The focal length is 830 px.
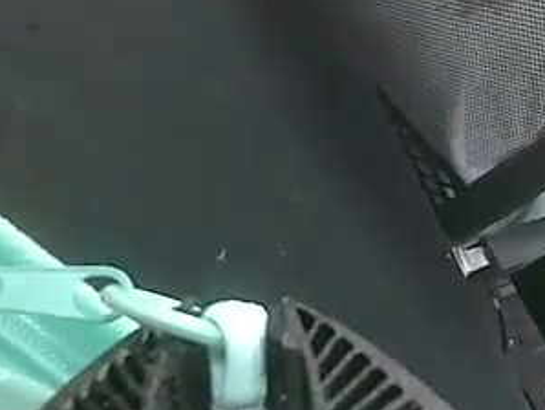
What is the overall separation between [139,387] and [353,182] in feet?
1.367

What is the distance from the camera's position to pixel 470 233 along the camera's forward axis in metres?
0.736

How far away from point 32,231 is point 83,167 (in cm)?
4.7

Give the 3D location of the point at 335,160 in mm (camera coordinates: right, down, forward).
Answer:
(40, -28, 524)

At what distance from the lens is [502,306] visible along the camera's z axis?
156.8 cm

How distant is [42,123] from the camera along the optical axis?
41.4 centimetres

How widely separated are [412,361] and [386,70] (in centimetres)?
36.1

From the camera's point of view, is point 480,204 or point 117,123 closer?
point 117,123

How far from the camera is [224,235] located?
445mm

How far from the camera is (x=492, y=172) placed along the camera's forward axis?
2.289ft

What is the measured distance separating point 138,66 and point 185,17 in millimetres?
59

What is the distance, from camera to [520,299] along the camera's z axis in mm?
1615

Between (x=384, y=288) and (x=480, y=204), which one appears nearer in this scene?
(x=384, y=288)

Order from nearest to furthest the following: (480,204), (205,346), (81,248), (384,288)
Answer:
(205,346) → (81,248) → (384,288) → (480,204)

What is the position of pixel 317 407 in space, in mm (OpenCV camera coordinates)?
(6, 26, 108)

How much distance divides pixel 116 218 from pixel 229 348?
0.296 meters

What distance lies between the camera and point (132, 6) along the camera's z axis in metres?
0.486

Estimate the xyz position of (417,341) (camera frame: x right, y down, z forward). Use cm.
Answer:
(8.6, 8.1, 48.9)

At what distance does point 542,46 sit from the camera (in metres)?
0.631

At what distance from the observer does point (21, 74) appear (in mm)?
419

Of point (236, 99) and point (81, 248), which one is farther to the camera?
point (236, 99)

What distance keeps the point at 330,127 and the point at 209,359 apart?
1.377 ft

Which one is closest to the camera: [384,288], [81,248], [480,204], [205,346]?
[205,346]
